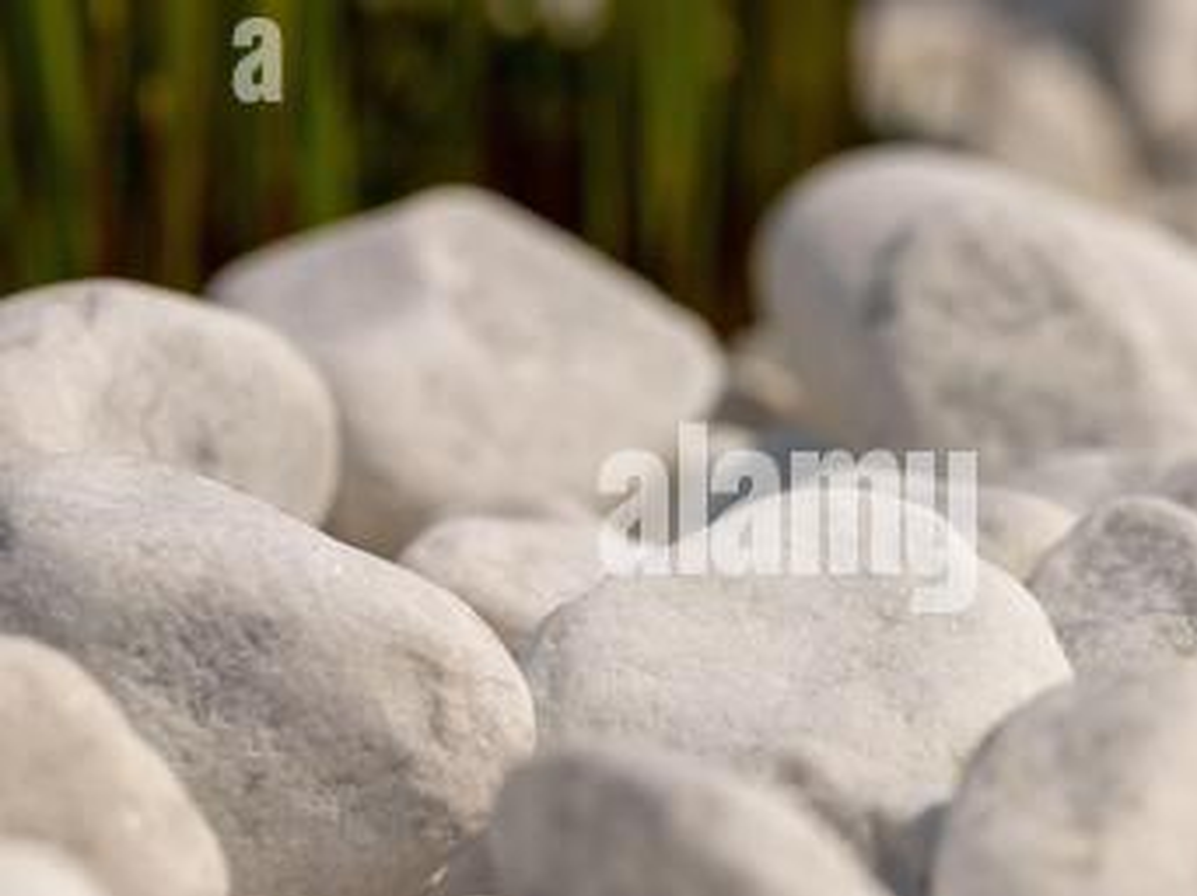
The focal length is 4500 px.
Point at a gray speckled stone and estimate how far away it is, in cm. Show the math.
Pixel: (799, 656)
Edge pixels: (526, 670), (1065, 663)
Span in the image = sqrt((1065 - 526)^2 + (670 - 663)^2) = 539 px
Physical span: about 6.3 cm
Distance from the camera = focal length * physical span / span in the image = 4500 * 6.3 / 539 = 52.6 cm
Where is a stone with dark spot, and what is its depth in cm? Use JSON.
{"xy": [1170, 600], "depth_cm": 55.3}
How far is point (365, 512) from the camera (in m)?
0.669
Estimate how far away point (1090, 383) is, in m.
0.700
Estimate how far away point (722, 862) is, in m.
0.433
